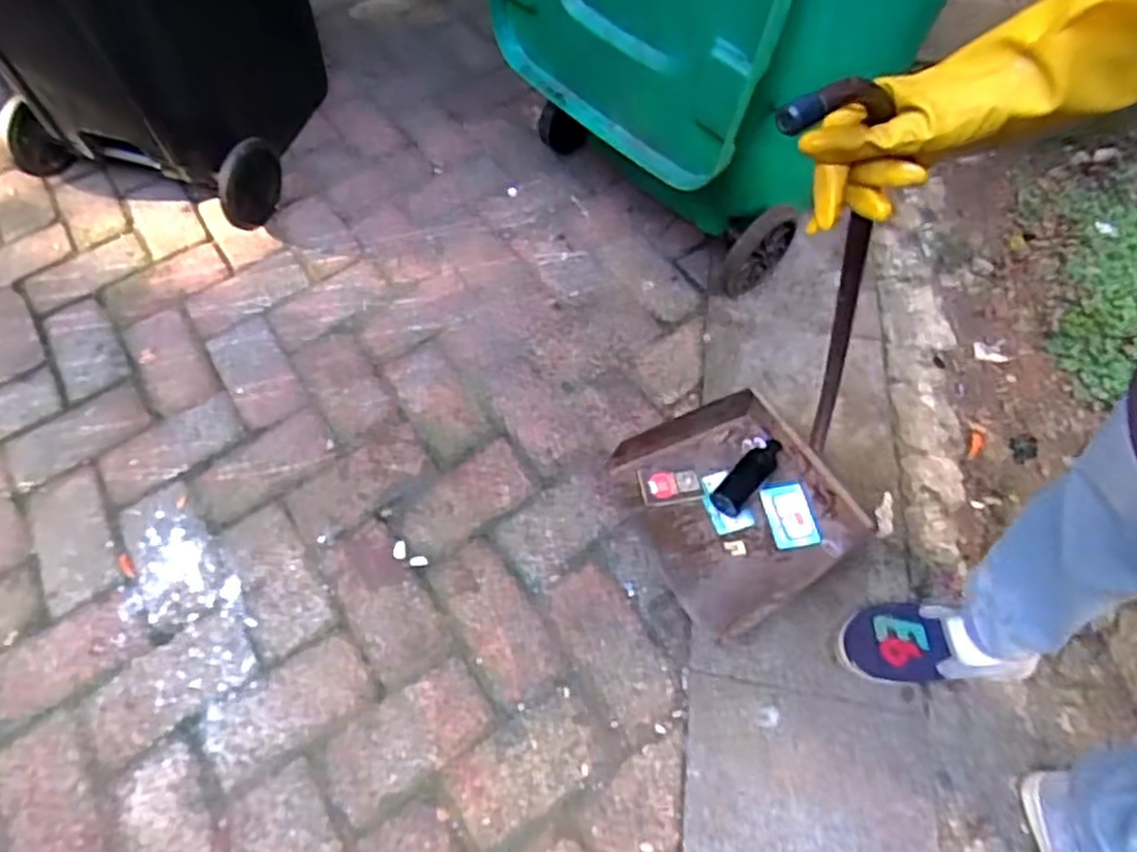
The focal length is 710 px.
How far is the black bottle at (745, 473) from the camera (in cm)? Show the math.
Edge pixels: (777, 440), (718, 511)
Real size ≈ 13.0 cm
Apparent size = sqrt((777 - 718)^2 + (511 - 440)^2) = 92 px
Distance from the camera = focal length * real size / apparent size = 710 * 13.0 / 92 = 100.3 cm
